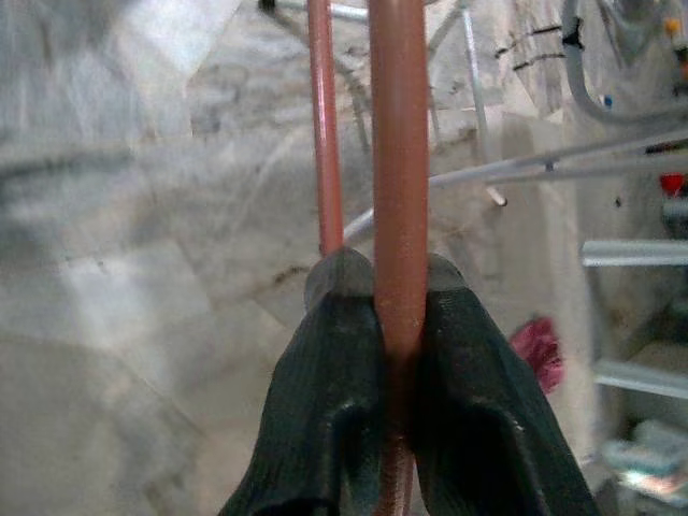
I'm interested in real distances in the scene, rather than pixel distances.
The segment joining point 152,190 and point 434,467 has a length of 792 millimeters.
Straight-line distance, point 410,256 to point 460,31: 1268 millimeters.
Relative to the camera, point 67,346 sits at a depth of 706 millimeters.
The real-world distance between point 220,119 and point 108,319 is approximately 406 millimeters.
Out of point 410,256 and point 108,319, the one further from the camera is point 108,319.
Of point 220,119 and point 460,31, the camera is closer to point 220,119.
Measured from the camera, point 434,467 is 62 millimeters away.
